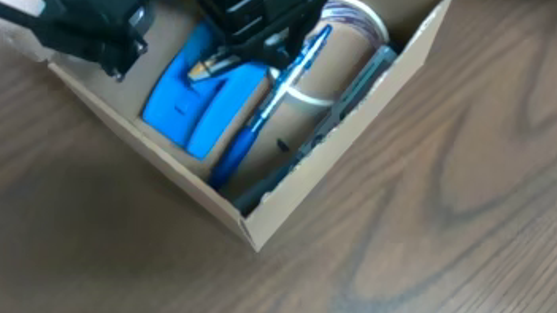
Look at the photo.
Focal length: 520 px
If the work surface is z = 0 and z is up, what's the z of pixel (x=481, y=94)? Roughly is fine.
0cm
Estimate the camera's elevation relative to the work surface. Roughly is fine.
36cm
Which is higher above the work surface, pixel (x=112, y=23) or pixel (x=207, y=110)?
pixel (x=112, y=23)
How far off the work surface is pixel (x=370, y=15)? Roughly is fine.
2cm
